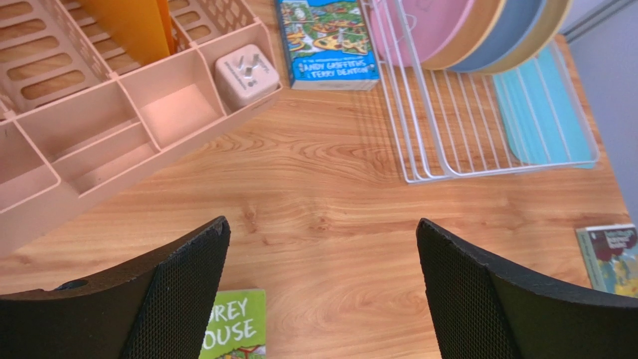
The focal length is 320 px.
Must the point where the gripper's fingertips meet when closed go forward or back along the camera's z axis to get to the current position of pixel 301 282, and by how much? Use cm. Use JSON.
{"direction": "forward", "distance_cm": 23.4}

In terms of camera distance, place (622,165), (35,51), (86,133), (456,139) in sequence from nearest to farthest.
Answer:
(86,133)
(35,51)
(456,139)
(622,165)

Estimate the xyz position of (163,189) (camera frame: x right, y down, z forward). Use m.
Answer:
(-0.177, 0.008, 0.356)

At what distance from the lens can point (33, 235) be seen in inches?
11.45

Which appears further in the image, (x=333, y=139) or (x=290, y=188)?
(x=333, y=139)

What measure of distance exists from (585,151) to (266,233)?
2.288 ft

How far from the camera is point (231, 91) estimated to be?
36.5 centimetres

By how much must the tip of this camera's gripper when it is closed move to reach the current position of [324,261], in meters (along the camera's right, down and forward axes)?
(0.002, 0.078, 0.252)

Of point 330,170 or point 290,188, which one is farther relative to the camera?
point 330,170

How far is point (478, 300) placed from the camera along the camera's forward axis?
0.09 m

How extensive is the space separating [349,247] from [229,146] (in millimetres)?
198

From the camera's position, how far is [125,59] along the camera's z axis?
0.38 metres

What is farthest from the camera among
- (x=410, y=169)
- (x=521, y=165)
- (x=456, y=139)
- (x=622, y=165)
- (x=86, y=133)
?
(x=622, y=165)

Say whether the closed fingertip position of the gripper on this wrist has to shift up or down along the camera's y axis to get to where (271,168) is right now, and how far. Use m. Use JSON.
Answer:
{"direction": "up", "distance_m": 0.036}

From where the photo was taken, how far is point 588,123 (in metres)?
0.71

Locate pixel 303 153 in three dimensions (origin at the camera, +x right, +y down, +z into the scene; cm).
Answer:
(-2.7, -3.9, 43.3)

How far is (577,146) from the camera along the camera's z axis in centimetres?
67.0

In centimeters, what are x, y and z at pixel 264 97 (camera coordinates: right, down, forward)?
(-7.0, -10.1, 38.7)

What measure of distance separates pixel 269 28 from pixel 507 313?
0.48 m

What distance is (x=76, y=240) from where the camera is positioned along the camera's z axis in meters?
0.31

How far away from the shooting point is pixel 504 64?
0.49m

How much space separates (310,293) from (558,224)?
0.48m

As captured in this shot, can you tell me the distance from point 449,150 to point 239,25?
1.206 ft

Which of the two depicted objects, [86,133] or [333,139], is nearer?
[86,133]

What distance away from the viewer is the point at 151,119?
347 millimetres

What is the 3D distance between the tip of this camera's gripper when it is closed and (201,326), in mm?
64

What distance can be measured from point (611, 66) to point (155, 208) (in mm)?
962
